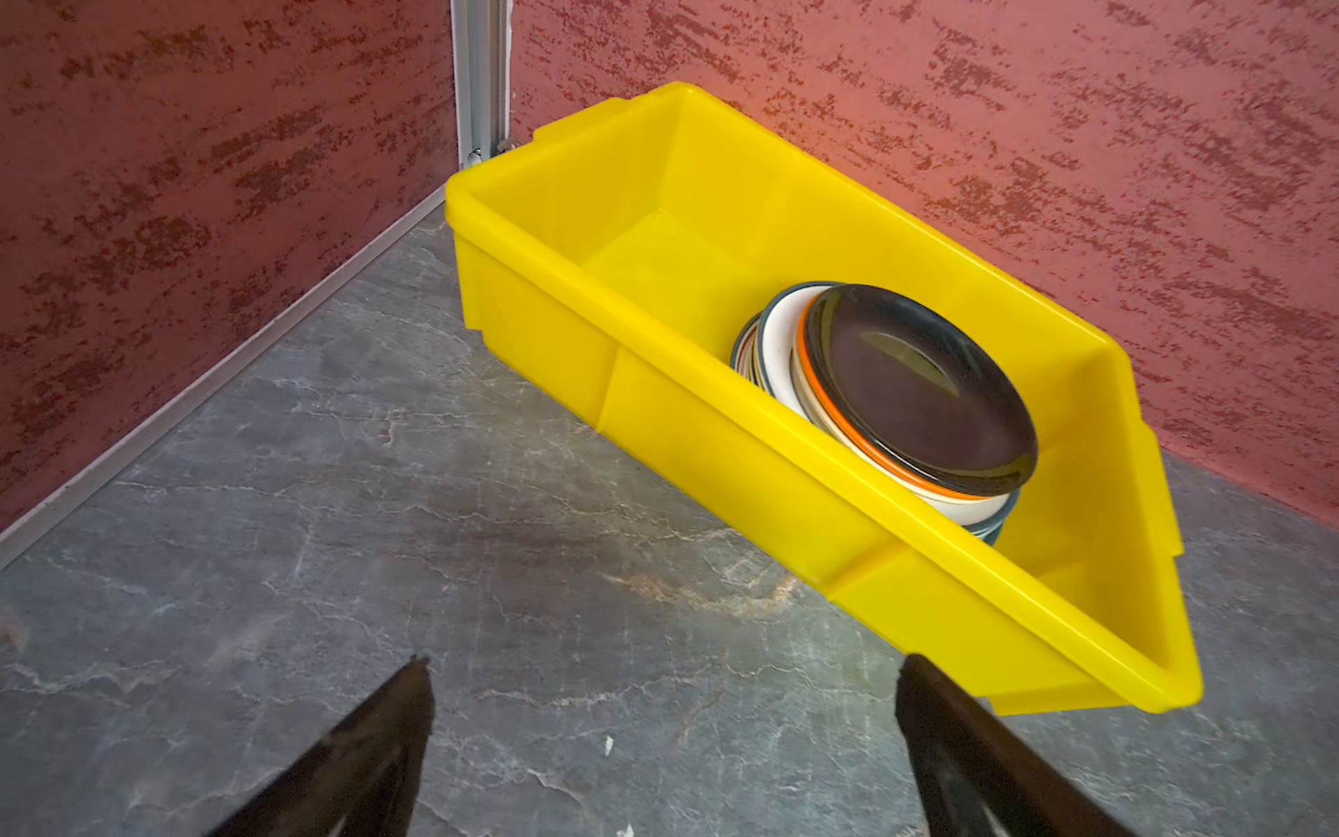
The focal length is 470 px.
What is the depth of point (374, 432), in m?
0.244
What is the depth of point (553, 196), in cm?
27.6
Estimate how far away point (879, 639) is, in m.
0.259
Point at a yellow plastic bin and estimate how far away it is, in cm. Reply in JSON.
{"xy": [639, 228], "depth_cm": 39.6}
